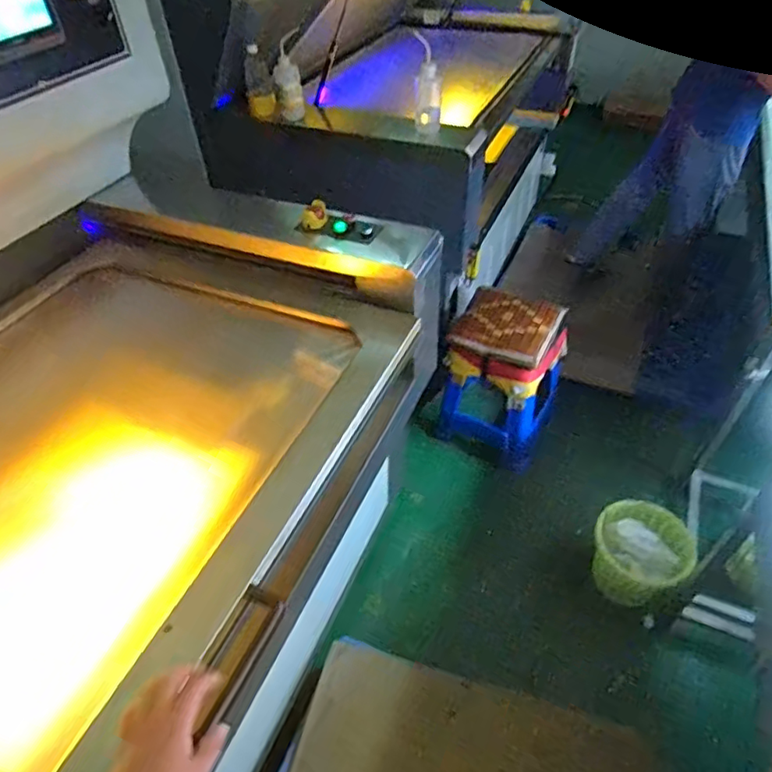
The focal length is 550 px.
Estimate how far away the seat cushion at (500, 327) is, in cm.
180.7
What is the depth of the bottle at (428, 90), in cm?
152.8
